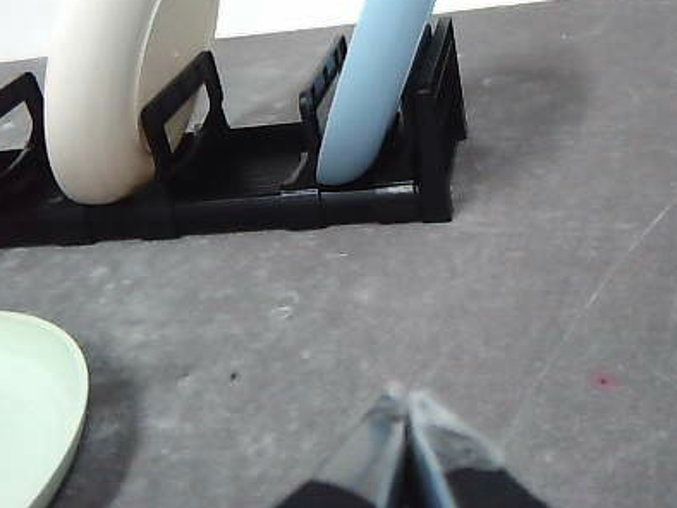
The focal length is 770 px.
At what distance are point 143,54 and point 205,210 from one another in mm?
95

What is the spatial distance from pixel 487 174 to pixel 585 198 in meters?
0.07

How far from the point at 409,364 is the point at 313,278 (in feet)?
0.31

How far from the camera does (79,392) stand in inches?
12.66

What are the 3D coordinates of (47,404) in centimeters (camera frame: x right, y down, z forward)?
(-12.4, 6.5, 34.5)

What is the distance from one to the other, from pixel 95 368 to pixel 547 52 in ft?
1.40

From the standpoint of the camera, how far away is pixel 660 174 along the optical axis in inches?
16.52

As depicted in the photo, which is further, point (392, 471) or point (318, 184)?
point (318, 184)

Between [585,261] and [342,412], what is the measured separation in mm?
143

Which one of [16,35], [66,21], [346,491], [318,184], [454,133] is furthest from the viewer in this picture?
[16,35]

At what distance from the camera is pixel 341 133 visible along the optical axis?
0.41 meters

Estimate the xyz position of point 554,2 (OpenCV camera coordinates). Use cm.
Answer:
(20.3, -23.8, 72.0)

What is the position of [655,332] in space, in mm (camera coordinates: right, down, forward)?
(132, 33, 313)

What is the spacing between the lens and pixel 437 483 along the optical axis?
0.10 m

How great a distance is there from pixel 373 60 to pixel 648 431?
20.7 centimetres

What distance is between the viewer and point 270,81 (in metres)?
0.69

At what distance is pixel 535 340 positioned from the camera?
32.5 cm

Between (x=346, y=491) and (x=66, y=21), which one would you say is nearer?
(x=346, y=491)

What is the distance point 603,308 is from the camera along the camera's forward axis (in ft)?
1.09

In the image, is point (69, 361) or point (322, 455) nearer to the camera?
point (322, 455)

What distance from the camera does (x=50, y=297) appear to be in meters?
0.44

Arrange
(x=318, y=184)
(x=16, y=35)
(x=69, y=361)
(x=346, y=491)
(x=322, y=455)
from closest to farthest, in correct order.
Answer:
(x=346, y=491) < (x=322, y=455) < (x=69, y=361) < (x=318, y=184) < (x=16, y=35)

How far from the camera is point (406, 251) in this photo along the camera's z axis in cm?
40.9
